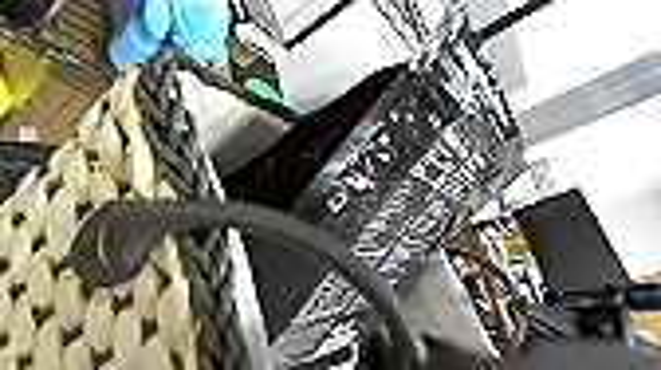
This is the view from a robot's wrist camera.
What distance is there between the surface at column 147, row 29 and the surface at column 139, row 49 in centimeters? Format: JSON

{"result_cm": 4.0}

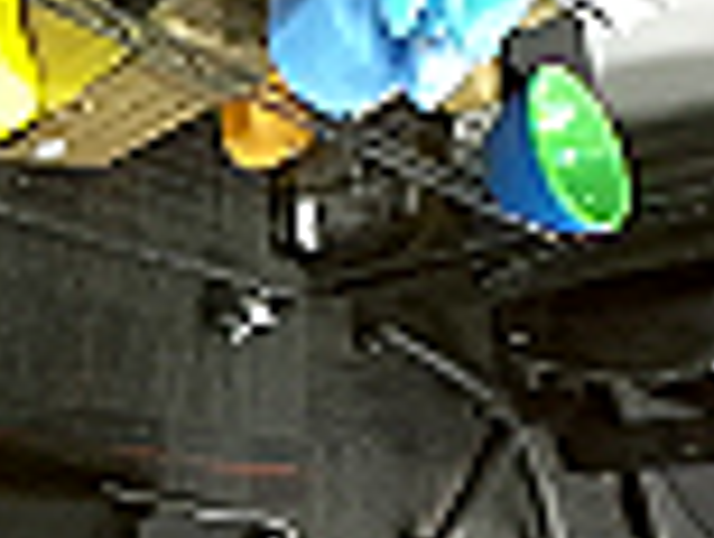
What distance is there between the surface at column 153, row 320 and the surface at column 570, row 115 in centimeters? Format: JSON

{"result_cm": 68.0}

